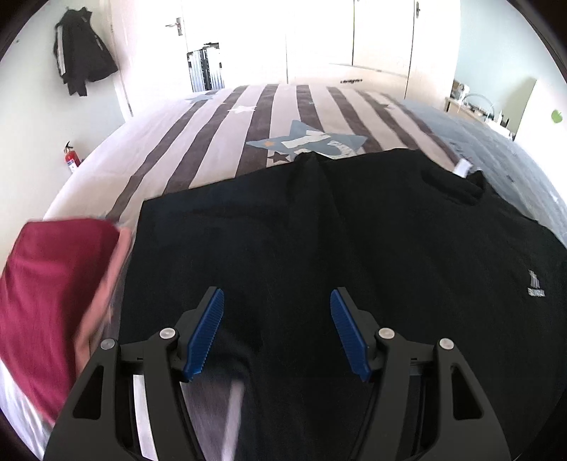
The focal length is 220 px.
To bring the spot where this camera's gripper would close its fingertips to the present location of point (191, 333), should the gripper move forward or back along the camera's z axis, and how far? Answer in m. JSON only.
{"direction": "back", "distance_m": 0.057}

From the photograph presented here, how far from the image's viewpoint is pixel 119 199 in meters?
0.274

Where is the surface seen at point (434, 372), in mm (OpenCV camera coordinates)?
(57, 51, 50)

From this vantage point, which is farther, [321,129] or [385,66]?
[385,66]

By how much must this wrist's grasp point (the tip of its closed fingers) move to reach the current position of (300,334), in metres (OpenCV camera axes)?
(0.018, 0.040, 0.014)

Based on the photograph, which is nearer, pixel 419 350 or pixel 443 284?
pixel 419 350

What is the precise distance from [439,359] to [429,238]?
17.9 centimetres

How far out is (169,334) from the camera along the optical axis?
0.070 m

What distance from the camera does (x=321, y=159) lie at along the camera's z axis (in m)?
0.263

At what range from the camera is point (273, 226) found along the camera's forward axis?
215 mm

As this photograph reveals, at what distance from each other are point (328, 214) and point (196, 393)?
203 mm

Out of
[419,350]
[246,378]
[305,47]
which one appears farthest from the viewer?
[305,47]

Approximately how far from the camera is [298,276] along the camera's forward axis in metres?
0.178

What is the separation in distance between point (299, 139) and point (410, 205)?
217 millimetres

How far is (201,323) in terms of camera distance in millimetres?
81

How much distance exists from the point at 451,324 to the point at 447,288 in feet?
0.123

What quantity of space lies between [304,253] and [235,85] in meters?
1.345

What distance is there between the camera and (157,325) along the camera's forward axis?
14.9cm

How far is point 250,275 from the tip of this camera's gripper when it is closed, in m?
0.056

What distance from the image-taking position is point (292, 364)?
0.427ft

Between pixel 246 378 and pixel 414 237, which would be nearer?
pixel 246 378

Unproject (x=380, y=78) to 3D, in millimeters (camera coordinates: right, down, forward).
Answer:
(649, -949, 985)

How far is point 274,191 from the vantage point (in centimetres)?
23.9

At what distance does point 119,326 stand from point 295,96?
620mm

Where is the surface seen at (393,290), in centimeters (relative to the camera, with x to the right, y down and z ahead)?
(9.9, 5.0, 15.9)

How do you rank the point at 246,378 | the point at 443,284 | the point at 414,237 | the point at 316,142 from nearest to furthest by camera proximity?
the point at 246,378, the point at 443,284, the point at 414,237, the point at 316,142

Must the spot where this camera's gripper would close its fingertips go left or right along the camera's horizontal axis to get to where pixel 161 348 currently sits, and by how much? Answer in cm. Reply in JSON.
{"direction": "left", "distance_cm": 4.1}
